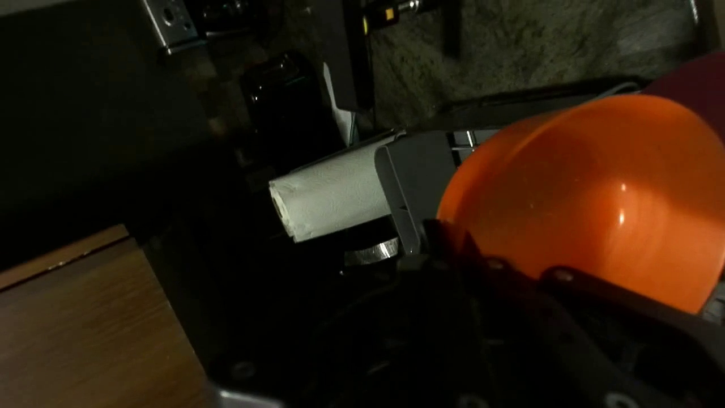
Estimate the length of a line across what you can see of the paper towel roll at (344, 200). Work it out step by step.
Actual size ≈ 13.8 cm
Opposite edges: (330, 158), (352, 225)
Apparent size = √((352 - 330)² + (225 - 158)²) = 71 px
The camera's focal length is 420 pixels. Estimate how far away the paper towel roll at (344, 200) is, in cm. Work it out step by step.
Depth = focal length × actual size / apparent size = 420 × 13.8 / 71 = 81.6 cm
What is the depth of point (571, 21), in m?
0.424
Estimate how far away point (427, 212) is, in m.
0.610
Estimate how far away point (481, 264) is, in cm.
13.0
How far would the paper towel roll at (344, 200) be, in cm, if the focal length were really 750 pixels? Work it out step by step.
Depth = focal length × actual size / apparent size = 750 × 13.8 / 71 = 145.8 cm
